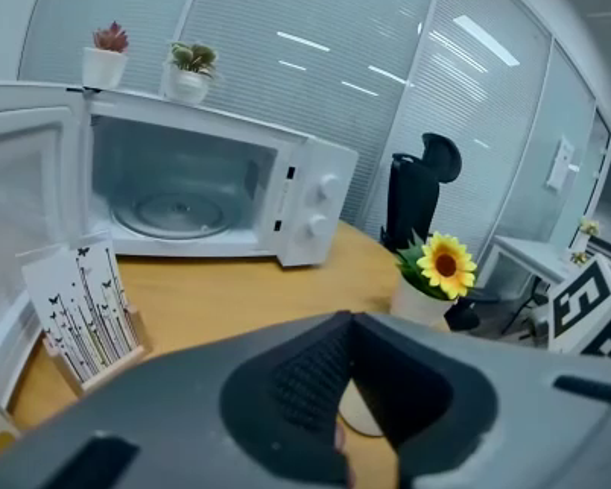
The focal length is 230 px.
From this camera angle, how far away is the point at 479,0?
609mm

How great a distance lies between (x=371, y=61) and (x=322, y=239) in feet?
3.162

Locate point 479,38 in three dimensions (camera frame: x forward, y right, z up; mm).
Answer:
(735, 965, 1176)

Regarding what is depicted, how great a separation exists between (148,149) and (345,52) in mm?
916

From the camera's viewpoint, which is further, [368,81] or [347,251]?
[368,81]

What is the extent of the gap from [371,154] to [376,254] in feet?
2.185

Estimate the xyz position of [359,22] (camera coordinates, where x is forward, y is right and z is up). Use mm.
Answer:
(734, 202, 1025)

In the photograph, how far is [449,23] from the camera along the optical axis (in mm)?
704

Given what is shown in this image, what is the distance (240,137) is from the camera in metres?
0.325

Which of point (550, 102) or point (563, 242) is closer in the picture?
point (550, 102)

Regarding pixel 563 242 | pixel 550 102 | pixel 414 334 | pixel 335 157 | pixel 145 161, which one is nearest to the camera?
pixel 414 334

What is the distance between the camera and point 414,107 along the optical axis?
36.91 inches

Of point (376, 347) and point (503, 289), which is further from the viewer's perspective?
point (503, 289)

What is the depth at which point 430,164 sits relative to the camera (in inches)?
30.56

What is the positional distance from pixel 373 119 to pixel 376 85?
0.169 m

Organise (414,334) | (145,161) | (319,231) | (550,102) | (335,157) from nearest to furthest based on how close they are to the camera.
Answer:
(414,334), (335,157), (319,231), (145,161), (550,102)

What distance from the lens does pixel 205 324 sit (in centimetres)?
31.6

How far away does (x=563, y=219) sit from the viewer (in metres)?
1.520

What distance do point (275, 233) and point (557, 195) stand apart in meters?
2.612

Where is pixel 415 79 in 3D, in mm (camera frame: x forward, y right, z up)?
(868, 531, 827)

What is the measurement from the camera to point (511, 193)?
49.41 inches

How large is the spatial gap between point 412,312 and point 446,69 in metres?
1.280

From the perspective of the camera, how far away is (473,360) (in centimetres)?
5.3
